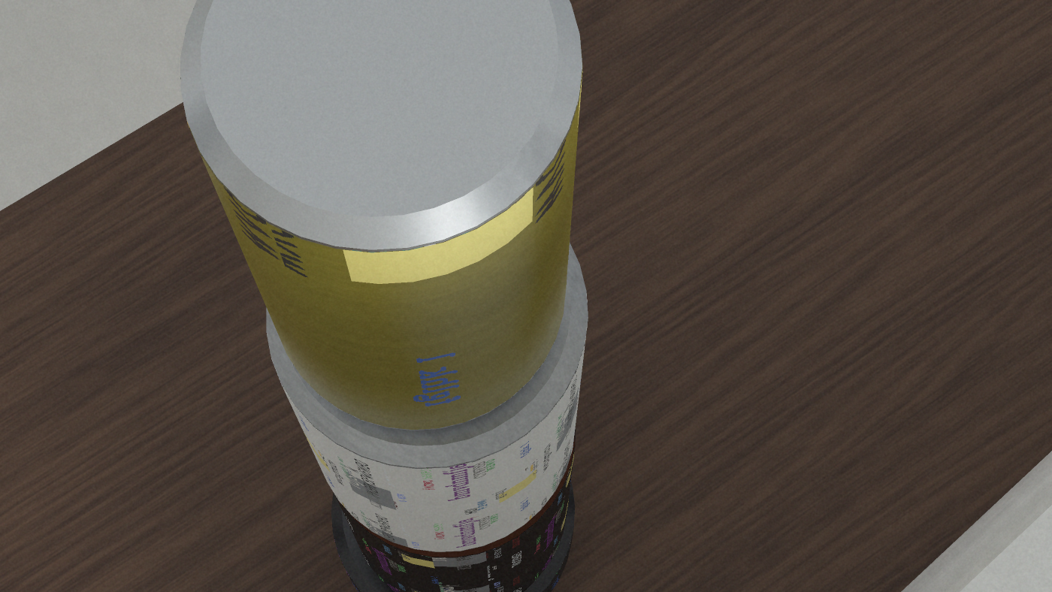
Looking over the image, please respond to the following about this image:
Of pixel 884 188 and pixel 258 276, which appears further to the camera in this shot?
pixel 884 188

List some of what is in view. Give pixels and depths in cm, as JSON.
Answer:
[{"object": "can", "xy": [396, 188], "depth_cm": 27.5}]

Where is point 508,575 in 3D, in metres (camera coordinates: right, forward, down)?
(-0.006, 0.546, 0.087)

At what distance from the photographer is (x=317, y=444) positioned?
417 millimetres

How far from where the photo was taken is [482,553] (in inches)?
19.50

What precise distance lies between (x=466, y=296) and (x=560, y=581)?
34.3 centimetres

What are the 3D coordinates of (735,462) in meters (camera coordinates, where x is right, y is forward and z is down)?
(0.078, 0.647, 0.062)

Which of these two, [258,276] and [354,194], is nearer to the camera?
[354,194]

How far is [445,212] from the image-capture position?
0.902ft

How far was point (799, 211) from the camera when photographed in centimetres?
68.0

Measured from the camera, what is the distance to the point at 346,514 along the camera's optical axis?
512 millimetres

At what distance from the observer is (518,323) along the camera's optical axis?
13.41 inches

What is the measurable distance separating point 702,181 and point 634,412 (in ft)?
0.321

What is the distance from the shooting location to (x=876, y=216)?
0.679 metres

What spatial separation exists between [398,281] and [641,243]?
39.0cm

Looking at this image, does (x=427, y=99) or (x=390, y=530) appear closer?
(x=427, y=99)

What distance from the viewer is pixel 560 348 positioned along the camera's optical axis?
394 mm

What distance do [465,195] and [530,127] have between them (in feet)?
0.051
